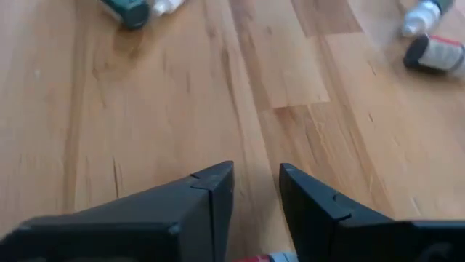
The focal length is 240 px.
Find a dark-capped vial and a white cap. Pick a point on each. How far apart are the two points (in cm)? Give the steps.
Dark-capped vial: at (434, 53), depth ≈ 13.5 cm
White cap: at (422, 17), depth ≈ 14.3 cm
Offset in the image plane ≈ 2.5 cm
Depth offset = 14.3 - 13.5 = 0.8 cm
Total distance = √(offset in the image plane² + depth offset²) = √(2.5² + 0.8²) = 2.6 cm
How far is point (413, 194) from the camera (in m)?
0.11
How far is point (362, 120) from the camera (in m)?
0.13
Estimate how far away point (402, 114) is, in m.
0.13
